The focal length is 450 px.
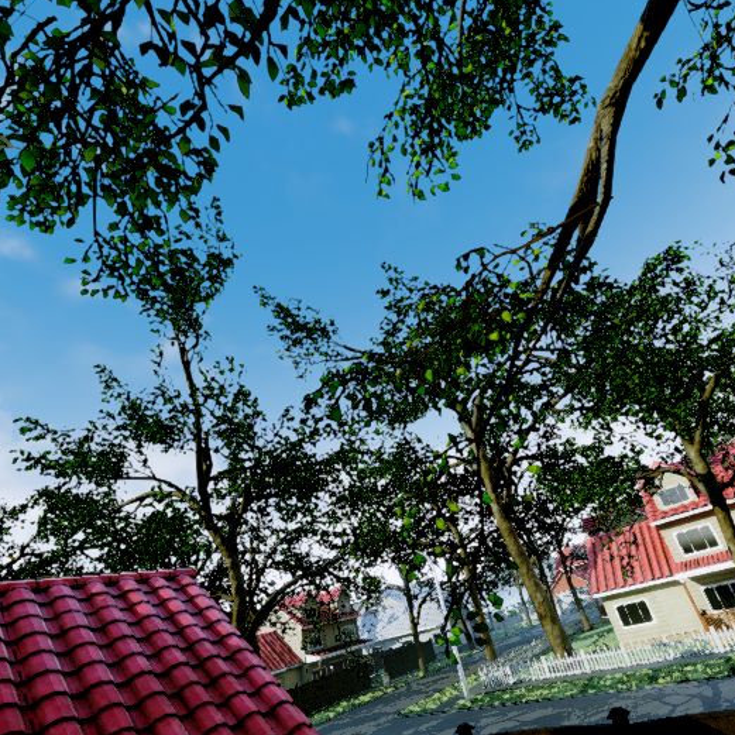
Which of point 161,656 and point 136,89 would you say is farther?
point 136,89

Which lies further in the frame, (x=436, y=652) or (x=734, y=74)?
(x=436, y=652)

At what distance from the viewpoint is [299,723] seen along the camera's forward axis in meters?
6.35

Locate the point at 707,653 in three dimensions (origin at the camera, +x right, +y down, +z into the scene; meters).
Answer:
(16.20, 13.65, 19.94)

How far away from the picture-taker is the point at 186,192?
8.86m

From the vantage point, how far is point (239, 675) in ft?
23.2

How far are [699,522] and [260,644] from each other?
38468mm

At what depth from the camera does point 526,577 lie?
27294mm

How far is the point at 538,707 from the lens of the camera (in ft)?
63.2

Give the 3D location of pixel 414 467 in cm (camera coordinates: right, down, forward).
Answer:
(378, 806, 3518)

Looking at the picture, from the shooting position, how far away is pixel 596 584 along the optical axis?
27.2 metres

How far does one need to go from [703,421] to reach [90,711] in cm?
1523

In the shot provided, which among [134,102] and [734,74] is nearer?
[734,74]

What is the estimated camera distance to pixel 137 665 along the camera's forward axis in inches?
255

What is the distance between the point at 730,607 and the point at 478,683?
15.5 m

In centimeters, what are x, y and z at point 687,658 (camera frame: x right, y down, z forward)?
(1553, 1409, 2031)

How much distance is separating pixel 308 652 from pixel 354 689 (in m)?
6.15

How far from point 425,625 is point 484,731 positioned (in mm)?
38911

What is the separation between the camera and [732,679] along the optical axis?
16.1 m

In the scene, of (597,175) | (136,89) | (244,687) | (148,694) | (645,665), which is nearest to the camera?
(597,175)

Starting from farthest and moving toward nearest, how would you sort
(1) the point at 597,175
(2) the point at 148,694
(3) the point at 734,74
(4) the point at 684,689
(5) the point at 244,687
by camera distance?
(4) the point at 684,689, (5) the point at 244,687, (2) the point at 148,694, (3) the point at 734,74, (1) the point at 597,175

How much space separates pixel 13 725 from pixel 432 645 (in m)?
51.9

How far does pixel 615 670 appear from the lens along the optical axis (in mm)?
21595
